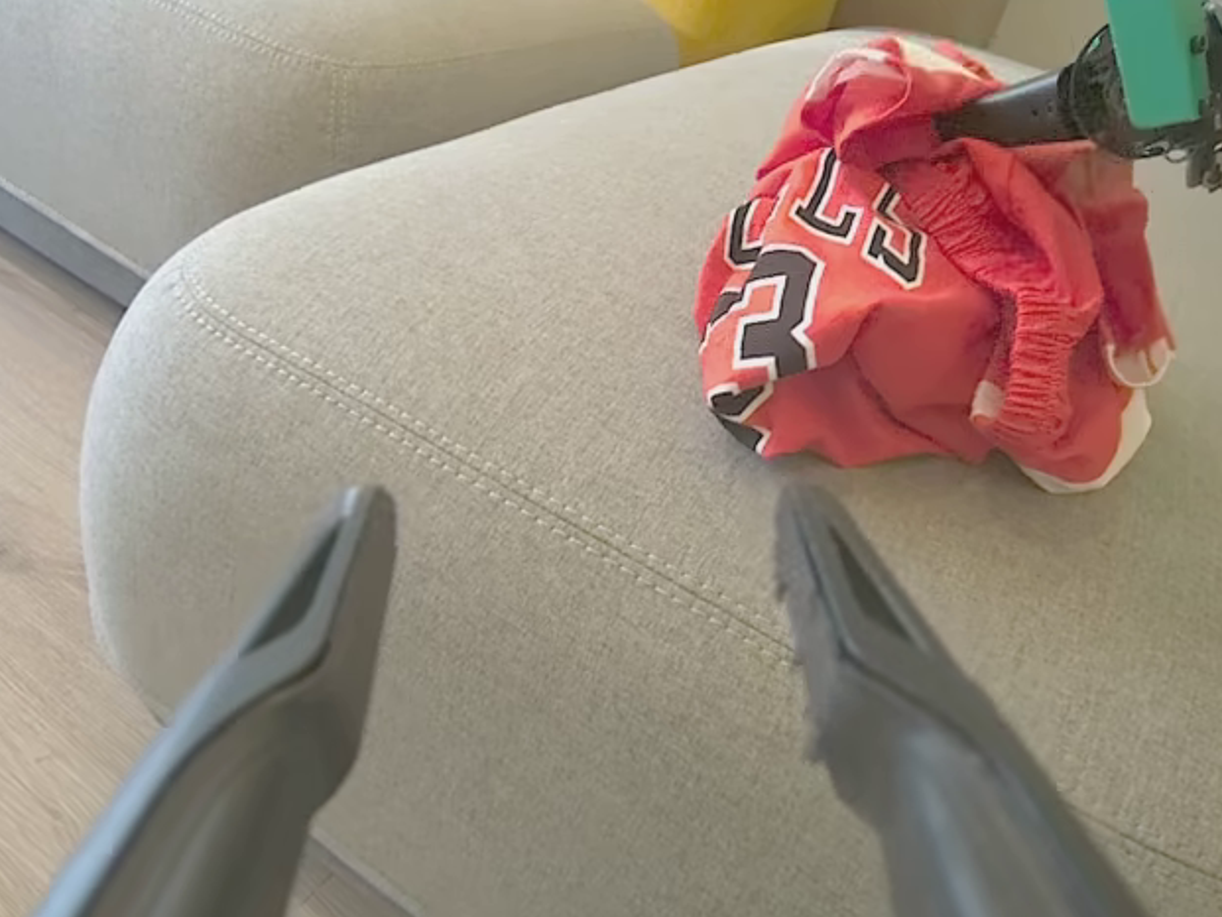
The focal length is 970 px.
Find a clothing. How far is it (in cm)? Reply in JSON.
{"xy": [910, 292], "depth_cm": 32.1}
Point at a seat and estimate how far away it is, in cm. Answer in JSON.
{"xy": [461, 233], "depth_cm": 43.5}
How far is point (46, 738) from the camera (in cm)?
56.3
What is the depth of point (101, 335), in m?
0.878
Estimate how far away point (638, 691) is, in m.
0.317
